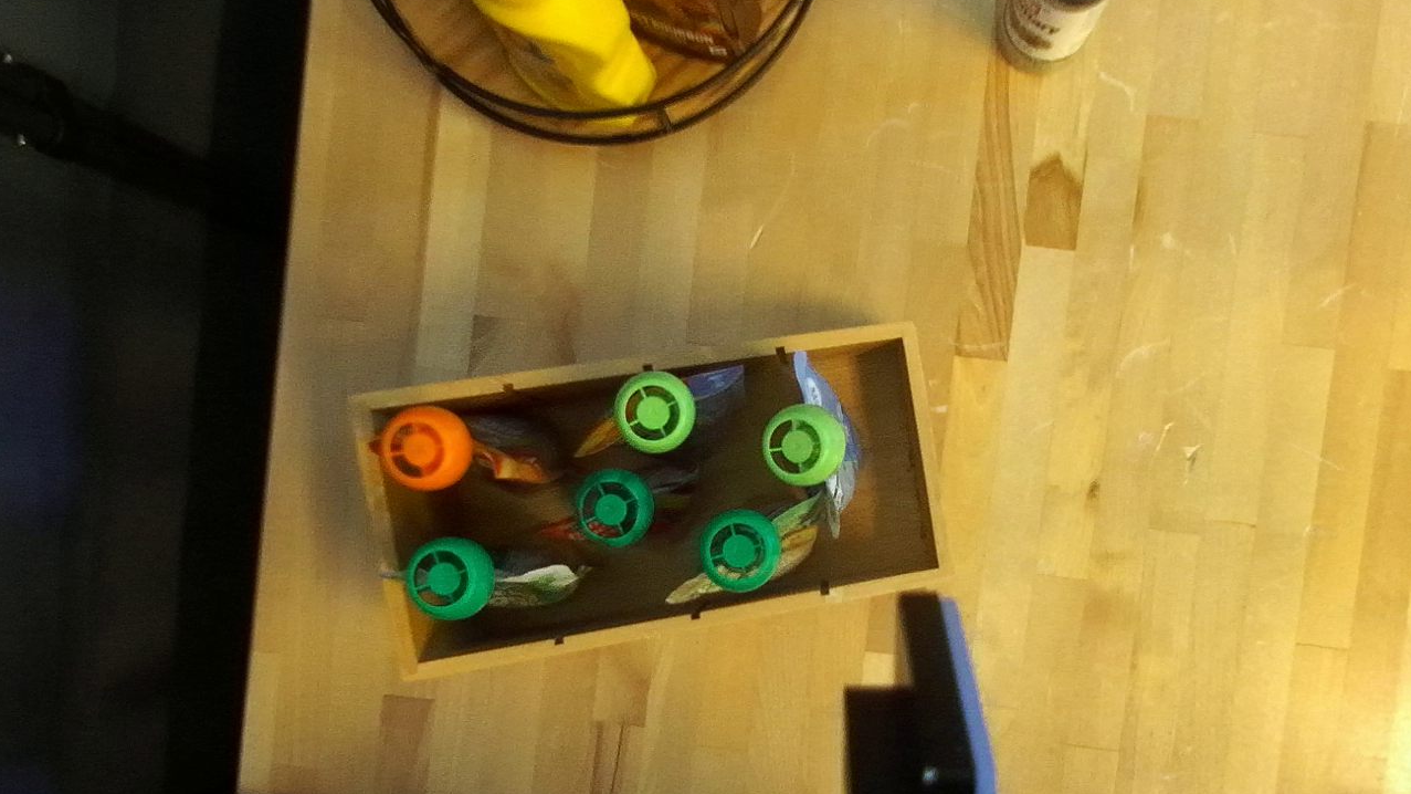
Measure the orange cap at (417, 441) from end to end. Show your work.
Real size ≈ 3.4 cm
Edge pixels: (389, 421), (462, 474)
Size in pixels = √((462 − 389)² + (474 − 421)²) = 90 px
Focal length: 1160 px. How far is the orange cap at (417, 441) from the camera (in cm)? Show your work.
Distance = focal length × real size / size in pixels = 1160 × 3.4 / 90 = 43.8 cm
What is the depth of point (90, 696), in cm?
71.6
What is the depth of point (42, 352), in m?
0.66
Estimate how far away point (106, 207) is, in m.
0.70
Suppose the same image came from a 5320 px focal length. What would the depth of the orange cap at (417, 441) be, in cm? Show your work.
Distance = focal length × real size / size in pixels = 5320 × 3.4 / 90 = 201.0 cm
